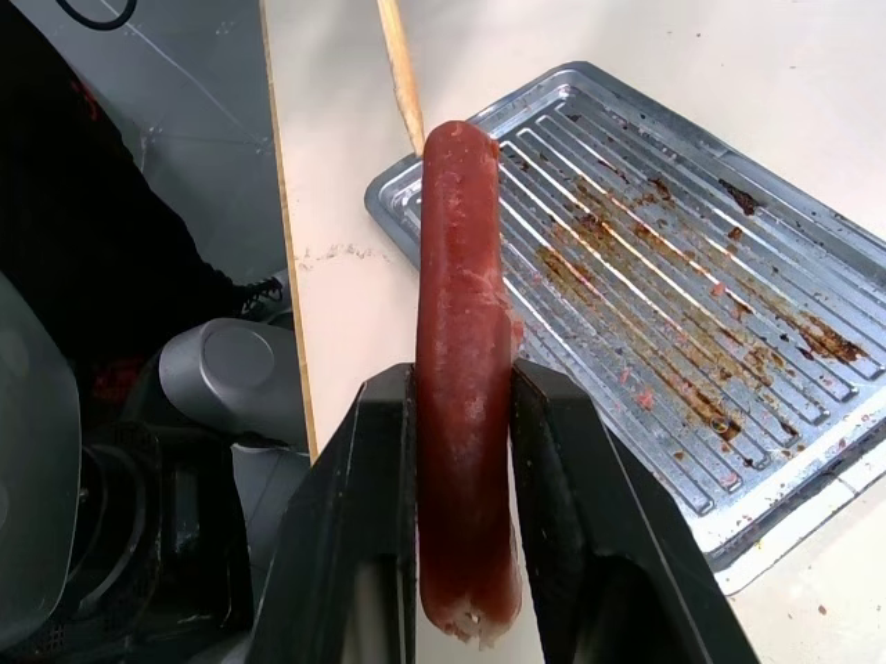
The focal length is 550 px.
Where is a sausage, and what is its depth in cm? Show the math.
Pixel: (468, 574)
Opposite edges: (416, 384), (508, 384)
Size in the image = 508 − 416 = 92 px
Actual size ≈ 1.5 cm
Depth = focal length × actual size ÷ size in the image = 550 × 1.5 ÷ 92 = 9.0 cm
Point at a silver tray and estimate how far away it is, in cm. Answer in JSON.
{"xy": [709, 300], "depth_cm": 21.3}
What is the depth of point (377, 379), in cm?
8.8
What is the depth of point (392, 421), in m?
0.072
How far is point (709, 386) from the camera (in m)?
0.199
